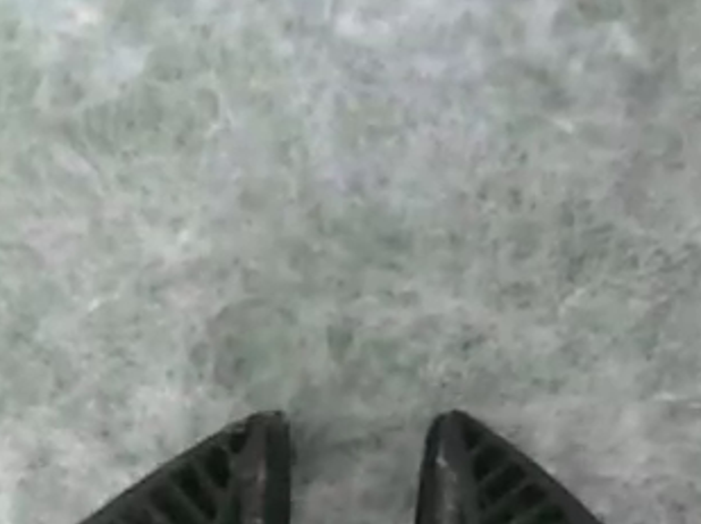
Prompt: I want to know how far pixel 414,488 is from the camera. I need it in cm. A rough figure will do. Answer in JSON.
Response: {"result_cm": 12}

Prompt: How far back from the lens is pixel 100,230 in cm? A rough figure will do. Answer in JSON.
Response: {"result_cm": 11}

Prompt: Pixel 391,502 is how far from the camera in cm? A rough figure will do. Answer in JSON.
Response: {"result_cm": 12}

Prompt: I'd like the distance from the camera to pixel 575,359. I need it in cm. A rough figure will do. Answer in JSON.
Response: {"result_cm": 12}

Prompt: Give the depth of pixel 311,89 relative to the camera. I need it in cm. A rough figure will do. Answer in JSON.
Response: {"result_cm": 11}

